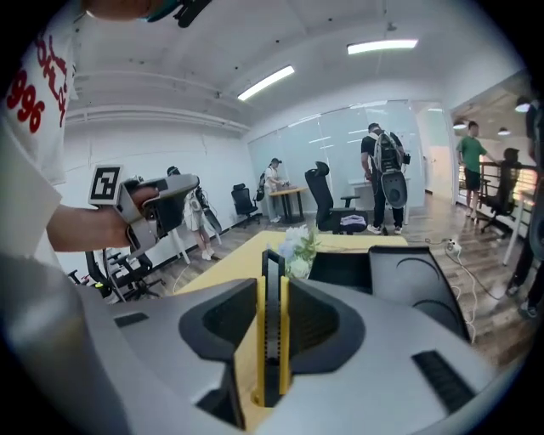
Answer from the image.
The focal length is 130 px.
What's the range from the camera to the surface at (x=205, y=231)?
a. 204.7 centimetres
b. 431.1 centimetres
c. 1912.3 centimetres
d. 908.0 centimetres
a.

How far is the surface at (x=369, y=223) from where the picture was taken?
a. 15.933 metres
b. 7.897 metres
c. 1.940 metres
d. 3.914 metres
c.

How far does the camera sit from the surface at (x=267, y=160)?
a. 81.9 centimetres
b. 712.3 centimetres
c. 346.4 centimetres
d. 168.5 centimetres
c.

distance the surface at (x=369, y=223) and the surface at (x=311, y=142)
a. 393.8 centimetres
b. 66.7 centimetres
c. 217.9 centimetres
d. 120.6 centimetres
c.

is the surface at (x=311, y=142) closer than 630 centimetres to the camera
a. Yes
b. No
a.

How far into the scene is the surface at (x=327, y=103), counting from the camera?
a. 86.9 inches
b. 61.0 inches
a.

